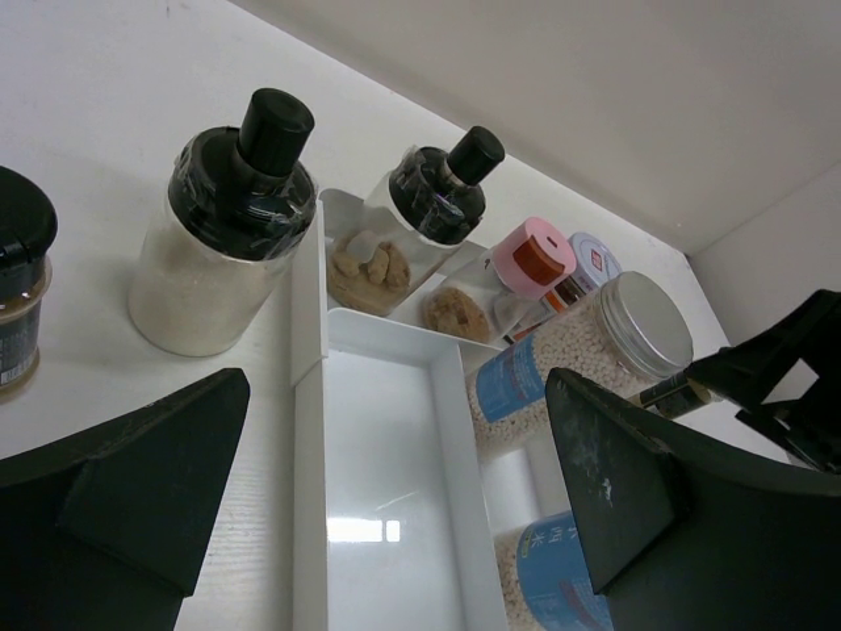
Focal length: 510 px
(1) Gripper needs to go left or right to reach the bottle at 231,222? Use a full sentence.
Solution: Horizontally, the bottle at 231,222 is offset from the gripper to the left.
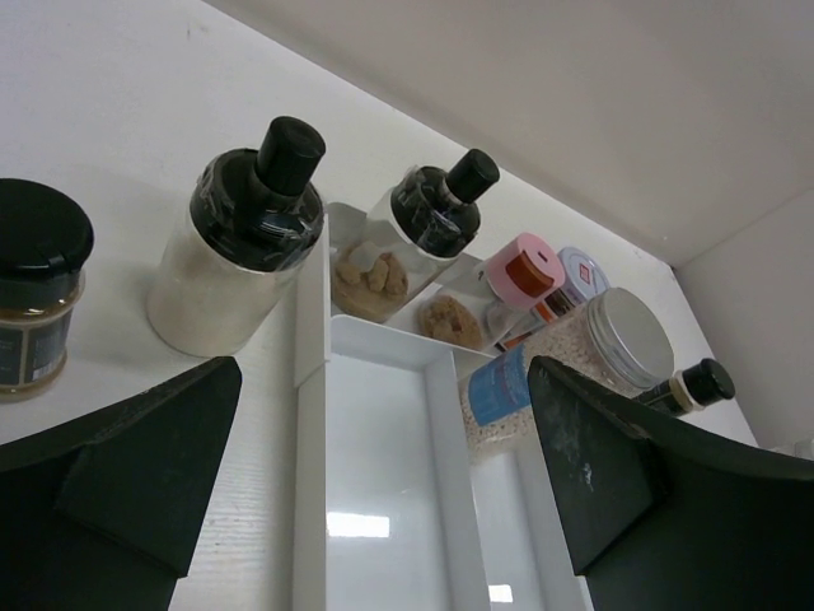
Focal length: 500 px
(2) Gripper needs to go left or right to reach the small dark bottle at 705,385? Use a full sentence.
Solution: Horizontally, the small dark bottle at 705,385 is offset from the gripper to the right.
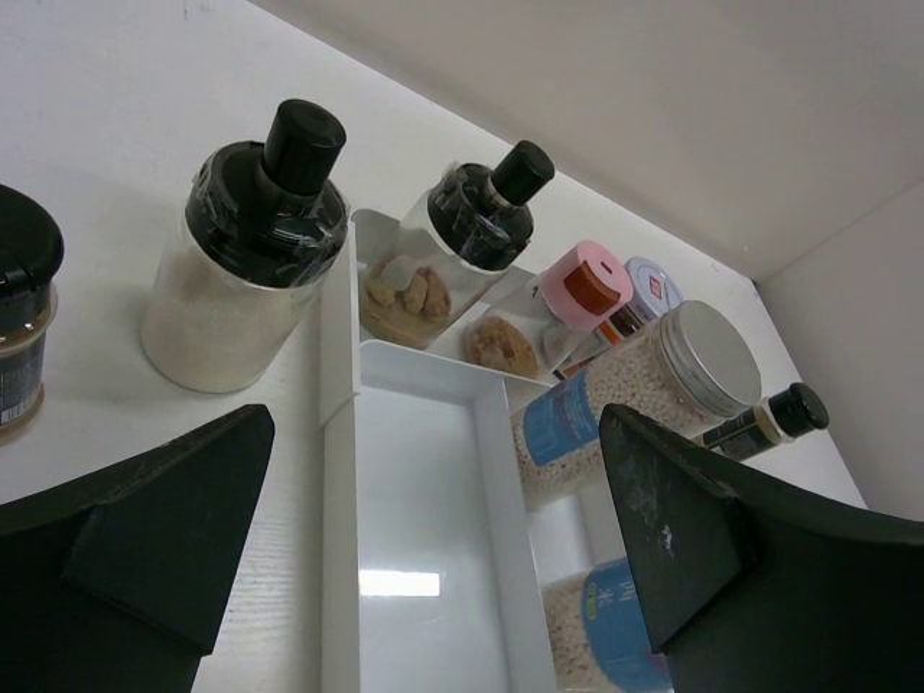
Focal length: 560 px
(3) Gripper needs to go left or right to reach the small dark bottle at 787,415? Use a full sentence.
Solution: Horizontally, the small dark bottle at 787,415 is offset from the gripper to the right.
